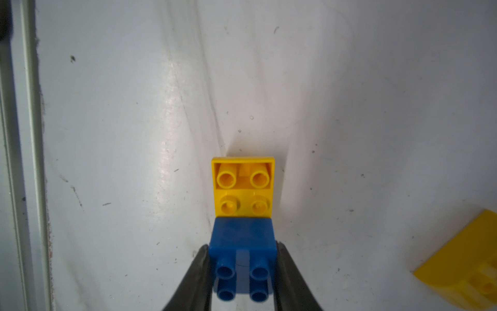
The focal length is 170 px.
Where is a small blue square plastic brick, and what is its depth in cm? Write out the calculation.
Pixel: (242, 246)
Opposite edges: (210, 258), (275, 260)
Apparent span = √((275 − 210)² + (260 − 258)²) = 65 px
Physical span ≈ 2.9 cm
Distance = focal length × physical span / apparent span = 170 × 2.9 / 65 = 7.6 cm
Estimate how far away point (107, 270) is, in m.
0.131
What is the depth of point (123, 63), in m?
0.099
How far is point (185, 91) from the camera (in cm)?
10.2
